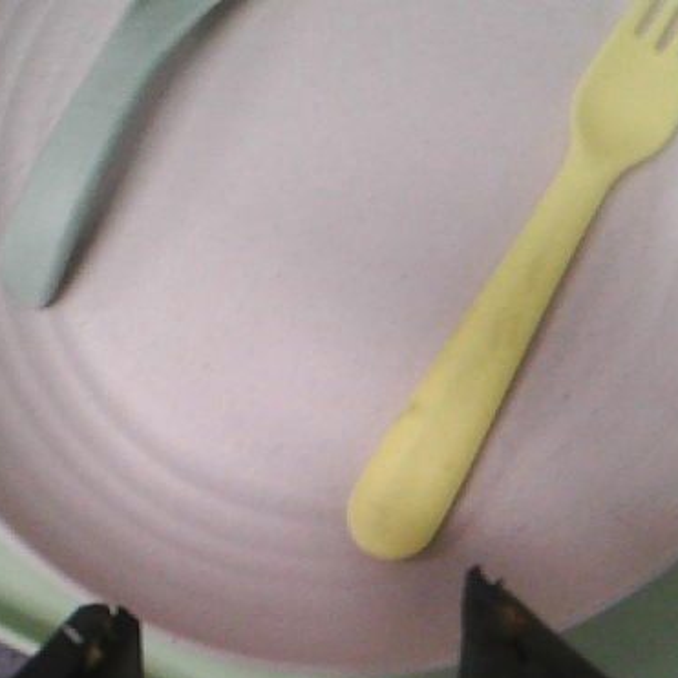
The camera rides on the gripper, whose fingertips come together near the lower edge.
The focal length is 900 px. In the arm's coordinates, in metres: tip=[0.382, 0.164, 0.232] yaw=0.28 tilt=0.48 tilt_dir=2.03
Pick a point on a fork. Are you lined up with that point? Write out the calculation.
Fork: pixel (635, 95)
Going straight down, the gripper lands at: (335, 598)
Gap right in the picture ≈ 0.077 m
Gap up in the picture ≈ 0.120 m
Picture right, in the arm's axes = (cos(yaw), sin(yaw)) = (cos(0.28), sin(0.28)) = (0.961, 0.276)
Picture up, in the arm's axes = (-sin(yaw), cos(yaw)) = (-0.276, 0.961)
Move = gap right · picture right + gap up · picture up = 0.077 · (0.961, 0.276) + 0.120 · (-0.276, 0.961) = (0.041, 0.137) m
Target = tip + move = (0.382, 0.164) + (0.041, 0.137) = (0.423, 0.301) m
Distance to move = √(0.041² + 0.137²) = 0.143 m
Lined up (within 0.02 m)? 0.143 ≥ 0.02, so no
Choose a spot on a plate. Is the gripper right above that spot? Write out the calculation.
Plate: pixel (167, 430)
Going straight down, the gripper lands at: (335, 598)
Gap right in the picture ≈ -0.043 m
Gap up in the picture ≈ 0.043 m
Picture right, in the arm's axes = (cos(yaw), sin(yaw)) = (cos(0.28), sin(0.28)) = (0.961, 0.276)
Picture up, in the arm's axes = (-sin(yaw), cos(yaw)) = (-0.276, 0.961)
Move = gap right · picture right + gap up · picture up = -0.043 · (0.961, 0.276) + 0.043 · (-0.276, 0.961) = (-0.053, 0.029) m
Target = tip + move = (0.382, 0.164) + (-0.053, 0.029) = (0.329, 0.193) m
Distance to move = √((-0.053)² + 0.029²) = 0.060 m
Lined up (within 0.02 m)? 0.060 ≥ 0.02, so no
